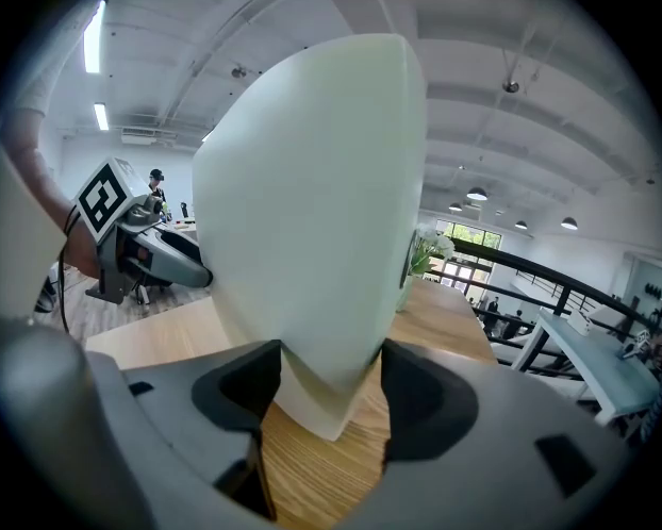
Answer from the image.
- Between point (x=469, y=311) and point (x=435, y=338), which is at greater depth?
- point (x=469, y=311)
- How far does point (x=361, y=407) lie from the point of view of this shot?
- 199 millimeters
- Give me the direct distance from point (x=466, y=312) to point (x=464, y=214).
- 7641 millimeters
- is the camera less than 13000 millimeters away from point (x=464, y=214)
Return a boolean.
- true
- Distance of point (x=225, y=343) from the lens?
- 279 millimeters
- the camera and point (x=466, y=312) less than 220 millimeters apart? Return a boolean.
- false
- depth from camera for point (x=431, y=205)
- 6263 millimeters
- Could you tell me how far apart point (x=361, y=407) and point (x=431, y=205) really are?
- 8051 millimeters
